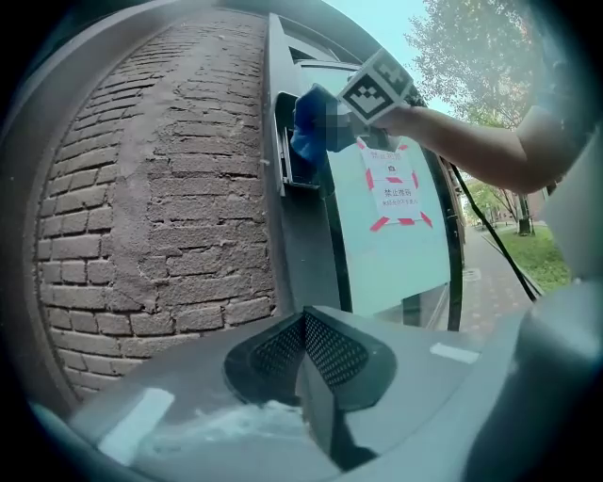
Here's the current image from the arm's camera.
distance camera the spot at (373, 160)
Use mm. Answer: 610 mm
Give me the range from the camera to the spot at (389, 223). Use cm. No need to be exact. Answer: 58 cm
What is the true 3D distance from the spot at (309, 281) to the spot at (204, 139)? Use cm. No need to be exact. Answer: 49 cm
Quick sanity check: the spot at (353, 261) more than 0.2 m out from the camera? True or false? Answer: true
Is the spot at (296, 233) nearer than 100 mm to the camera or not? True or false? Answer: false
